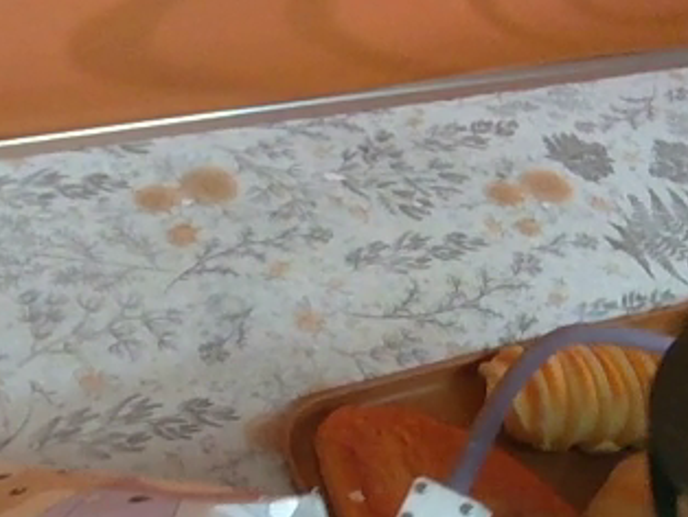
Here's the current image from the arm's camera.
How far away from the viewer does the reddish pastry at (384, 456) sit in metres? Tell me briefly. That's 0.425 m.
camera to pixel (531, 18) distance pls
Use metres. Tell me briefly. It's 0.799 m away.
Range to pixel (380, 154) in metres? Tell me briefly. I'd say 0.668 m.
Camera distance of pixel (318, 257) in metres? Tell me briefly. Pixel (318, 257) sits about 0.574 m away.
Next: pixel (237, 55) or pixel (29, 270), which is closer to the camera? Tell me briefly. Should be pixel (29, 270).
